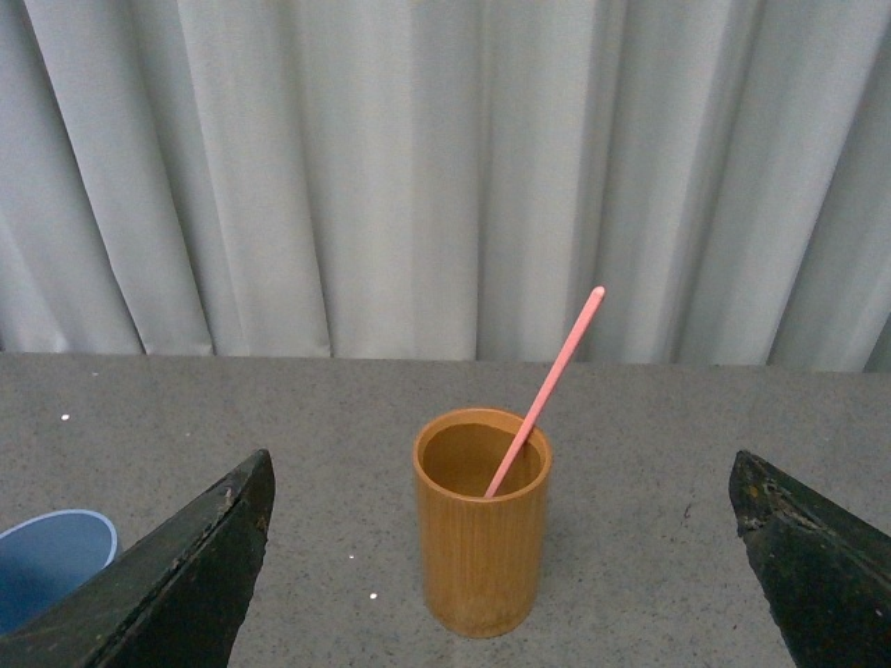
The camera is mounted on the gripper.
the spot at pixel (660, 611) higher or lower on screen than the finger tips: Lower
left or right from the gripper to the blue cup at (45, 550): Left
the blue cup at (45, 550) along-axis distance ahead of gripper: 12.2 cm
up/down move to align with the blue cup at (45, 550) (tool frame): Down by 17.6 cm
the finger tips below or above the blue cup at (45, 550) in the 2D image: Above
